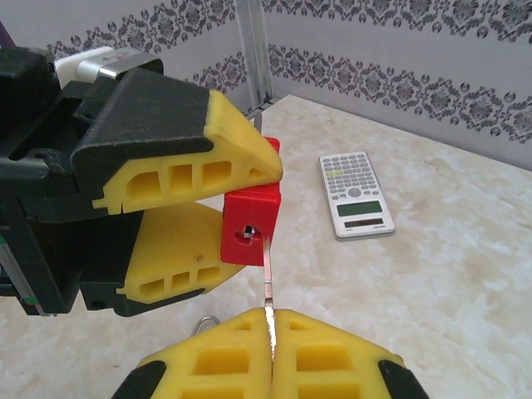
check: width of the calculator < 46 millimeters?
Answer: No.
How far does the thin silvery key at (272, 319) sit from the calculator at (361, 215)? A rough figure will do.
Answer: 388 millimeters.
